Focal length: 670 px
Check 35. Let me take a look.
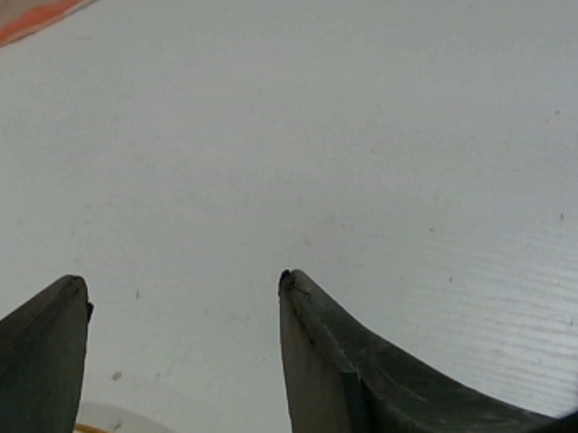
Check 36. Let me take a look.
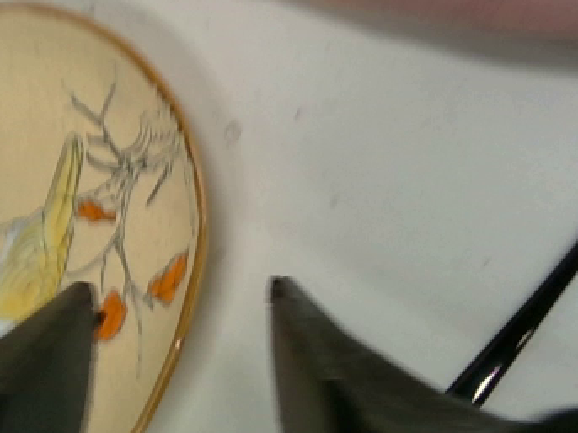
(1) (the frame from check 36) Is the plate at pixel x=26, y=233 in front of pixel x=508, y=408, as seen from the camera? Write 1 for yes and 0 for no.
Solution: 0
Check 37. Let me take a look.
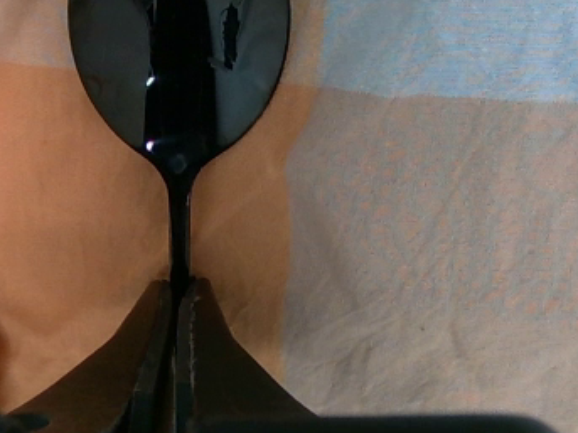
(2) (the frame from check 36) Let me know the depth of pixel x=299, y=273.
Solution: Roughly 0.235 m.
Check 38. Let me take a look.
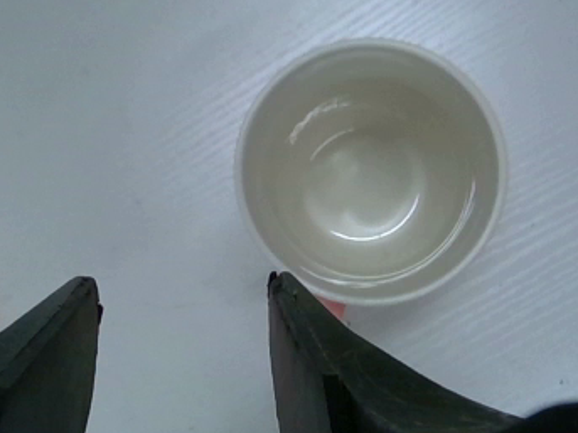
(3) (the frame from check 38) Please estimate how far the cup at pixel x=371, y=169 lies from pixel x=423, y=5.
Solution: My estimate is 0.076 m.
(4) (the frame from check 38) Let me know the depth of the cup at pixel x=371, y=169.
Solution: Roughly 0.304 m from the viewpoint.
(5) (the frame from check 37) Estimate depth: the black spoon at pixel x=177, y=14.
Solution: Around 0.104 m.
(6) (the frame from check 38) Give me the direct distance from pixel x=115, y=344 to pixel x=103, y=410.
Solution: 0.032 m
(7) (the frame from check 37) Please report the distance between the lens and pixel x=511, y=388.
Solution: Somewhere near 0.138 m.
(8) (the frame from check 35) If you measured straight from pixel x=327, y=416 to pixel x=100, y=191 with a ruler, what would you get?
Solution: About 0.339 m, straight-line.
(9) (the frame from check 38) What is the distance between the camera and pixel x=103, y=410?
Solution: 0.313 m.
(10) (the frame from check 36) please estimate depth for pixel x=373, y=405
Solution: That's 0.078 m.
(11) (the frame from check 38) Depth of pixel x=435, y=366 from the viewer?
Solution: It's about 0.303 m away.
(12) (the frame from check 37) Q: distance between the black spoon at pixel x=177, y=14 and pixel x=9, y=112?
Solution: About 0.050 m, straight-line.
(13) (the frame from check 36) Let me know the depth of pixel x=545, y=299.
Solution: It's 0.203 m away.
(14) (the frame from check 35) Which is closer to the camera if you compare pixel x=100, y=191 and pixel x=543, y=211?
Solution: Looks like pixel x=543, y=211.
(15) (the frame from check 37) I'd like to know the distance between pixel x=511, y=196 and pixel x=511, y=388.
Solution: My estimate is 0.041 m.
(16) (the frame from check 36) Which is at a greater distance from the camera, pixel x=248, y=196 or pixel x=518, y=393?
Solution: Pixel x=248, y=196 sits farther back.
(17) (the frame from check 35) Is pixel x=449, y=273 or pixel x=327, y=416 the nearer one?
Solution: I'd say pixel x=327, y=416.
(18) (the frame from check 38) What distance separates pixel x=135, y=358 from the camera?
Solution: 0.312 m.
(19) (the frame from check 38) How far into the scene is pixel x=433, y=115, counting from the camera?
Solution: Maybe 0.210 m.
